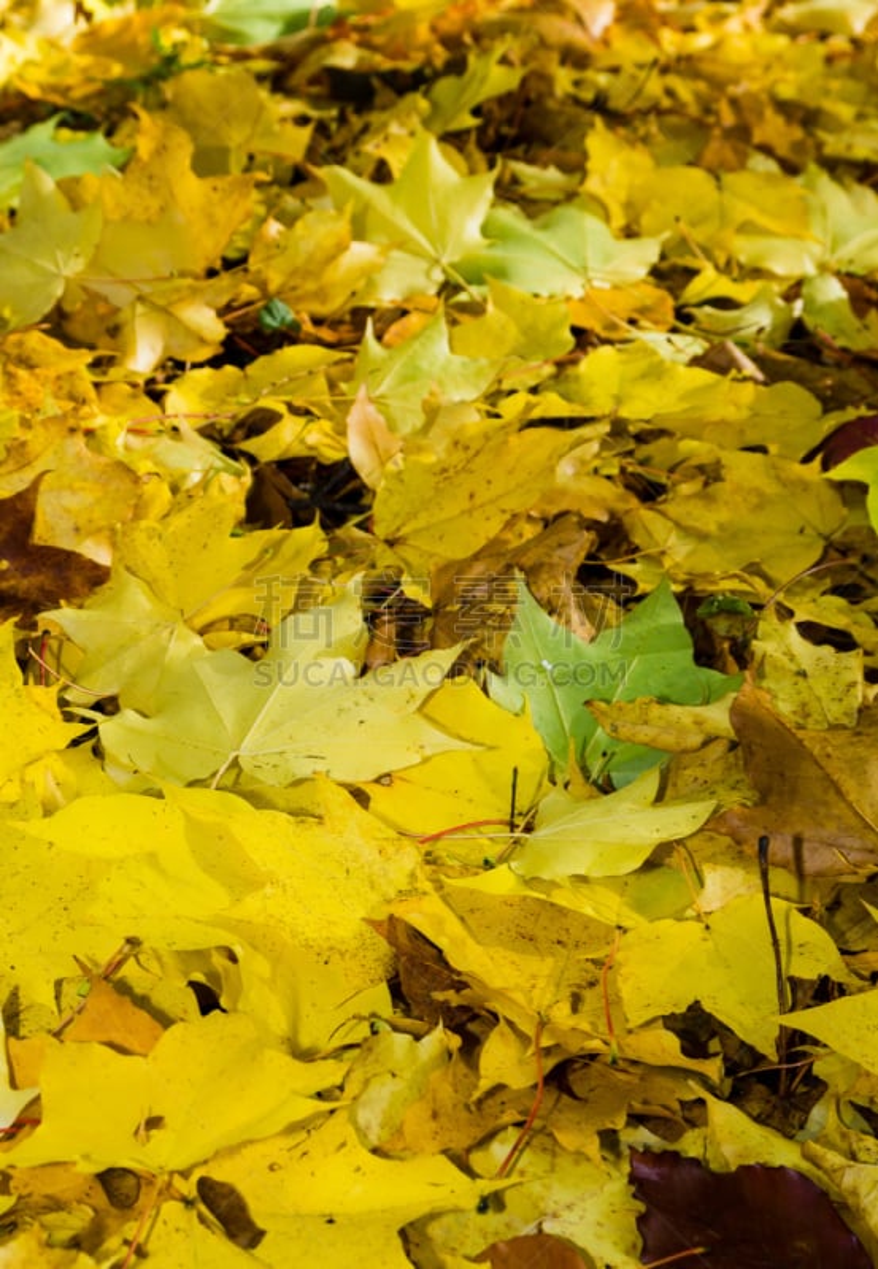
Tell me the distance from the viewpoint to the green maple leaf seen at [600, 679]. I need it in centimetres. Tell me briefly. Answer: Looks like 71.4 cm.
For this image, determine the depth of point [874, 944]. I need it in centimetres. Tell me briefly. Answer: Estimated at 65.1 cm.
What is the depth value of the leaf stem seen at [532, 1111] (centimetres)? Tell me briefly. Answer: That's 60.2 cm.
Along the viewing direction, how far away is the small stick seen at [777, 950] (centimetres)? Tell me briefly. Answer: I'd say 62.1 cm.
How far back from the lens is point [50, 1011] (centimetres)? Tell me briefly. Answer: The camera is 62.6 cm from point [50, 1011].
From the camera, how far is point [229, 947] (centimetres)? Tell me briefly. Answer: 63.9 cm.
If I'm looking through this camera, how far away is point [161, 1011] (centimetres)? Tell me briefly. Answer: The camera is 62.7 cm from point [161, 1011].
